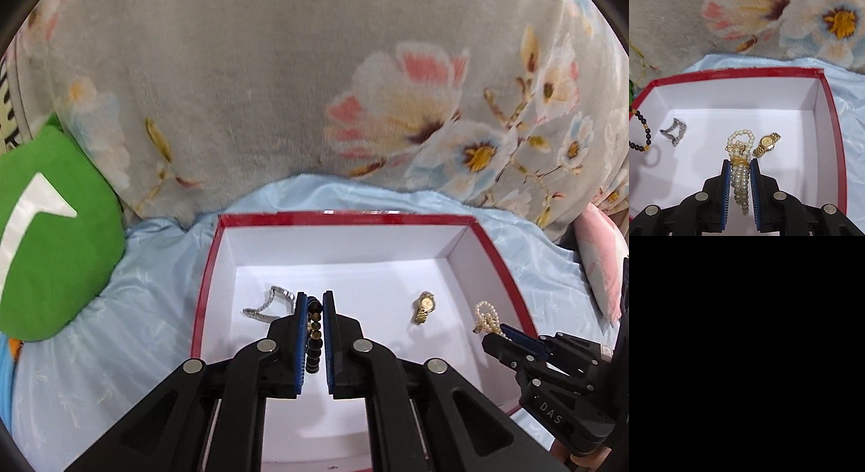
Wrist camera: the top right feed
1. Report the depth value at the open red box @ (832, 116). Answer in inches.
approx. 6.7 inches
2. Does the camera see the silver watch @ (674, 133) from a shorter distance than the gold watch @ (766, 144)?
no
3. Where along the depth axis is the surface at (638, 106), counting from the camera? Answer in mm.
approx. 265 millimeters
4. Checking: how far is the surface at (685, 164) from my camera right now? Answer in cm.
approx. 25.2 centimeters
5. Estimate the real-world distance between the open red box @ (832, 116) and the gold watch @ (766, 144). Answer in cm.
approx. 10.7 centimeters
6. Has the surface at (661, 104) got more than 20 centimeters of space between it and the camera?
yes
